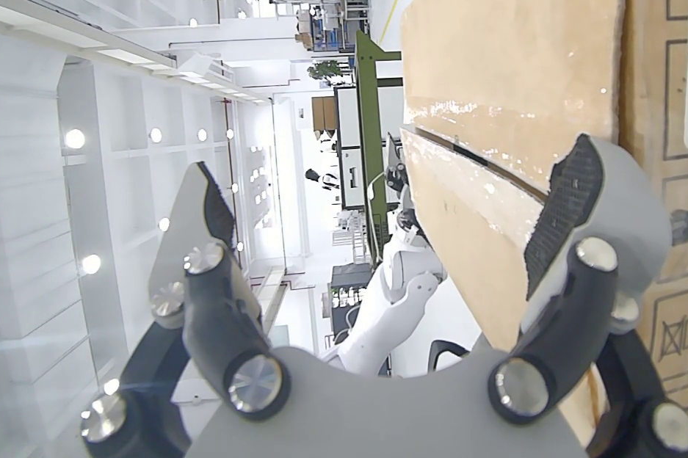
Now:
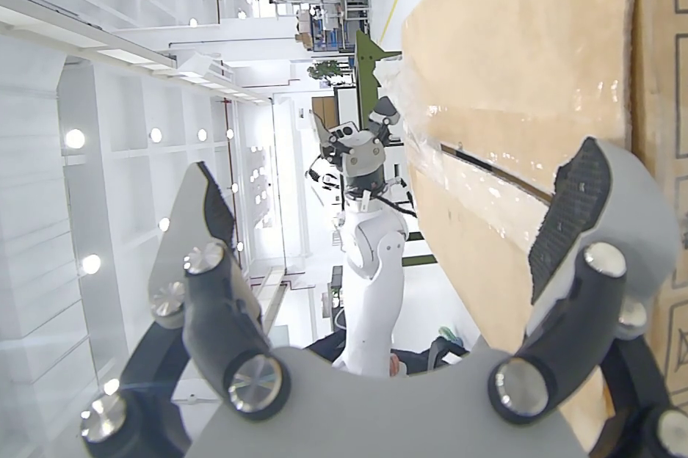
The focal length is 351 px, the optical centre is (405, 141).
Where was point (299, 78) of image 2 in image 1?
[299, 78]
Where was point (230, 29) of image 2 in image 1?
[230, 29]
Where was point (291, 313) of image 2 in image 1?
[291, 313]
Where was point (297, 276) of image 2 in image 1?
[297, 276]
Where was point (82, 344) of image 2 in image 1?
[82, 344]
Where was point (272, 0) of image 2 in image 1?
[272, 0]
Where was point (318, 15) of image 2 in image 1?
[318, 15]
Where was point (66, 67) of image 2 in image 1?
[66, 67]
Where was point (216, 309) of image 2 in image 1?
on the gripper
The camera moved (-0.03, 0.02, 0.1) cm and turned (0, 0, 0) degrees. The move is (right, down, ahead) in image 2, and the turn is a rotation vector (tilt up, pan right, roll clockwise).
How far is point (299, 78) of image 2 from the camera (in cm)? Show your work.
Match in image 1: (299, 78)
Lens distortion: small
With the camera's turn undone = (299, 78) rotated by (0, 0, 0) degrees = (299, 78)
Disparity in x = 299 - 299 = 0 px, too small to triangulate
Depth by eye ≈ 661.6 cm
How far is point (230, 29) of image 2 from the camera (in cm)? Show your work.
Match in image 1: (230, 29)
Lens distortion: small
With the camera's turn undone = (230, 29) rotated by (0, 0, 0) degrees = (230, 29)
Disparity in x = 230 - 230 = 0 px, too small to triangulate
Depth by eye ≈ 541.9 cm
